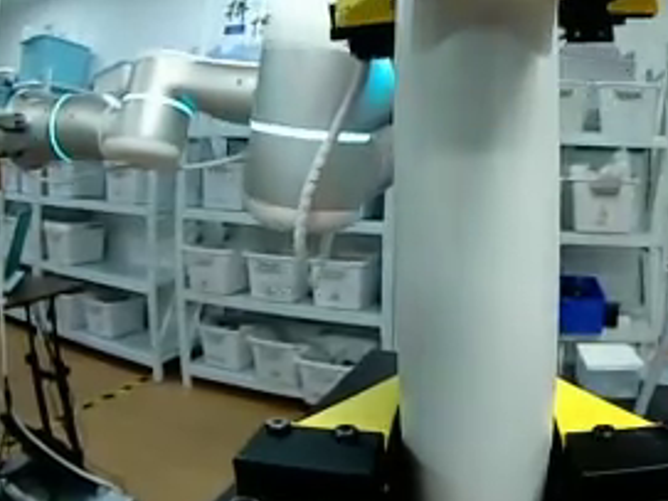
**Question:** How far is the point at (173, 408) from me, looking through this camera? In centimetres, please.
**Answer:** around 247.6 cm

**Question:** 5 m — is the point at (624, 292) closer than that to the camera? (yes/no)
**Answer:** yes

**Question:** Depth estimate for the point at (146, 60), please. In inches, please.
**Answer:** around 30.6 in

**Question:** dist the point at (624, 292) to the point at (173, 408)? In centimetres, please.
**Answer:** around 237.9 cm

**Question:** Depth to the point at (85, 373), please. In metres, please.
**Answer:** around 2.806 m

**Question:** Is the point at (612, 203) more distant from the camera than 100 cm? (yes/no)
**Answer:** yes

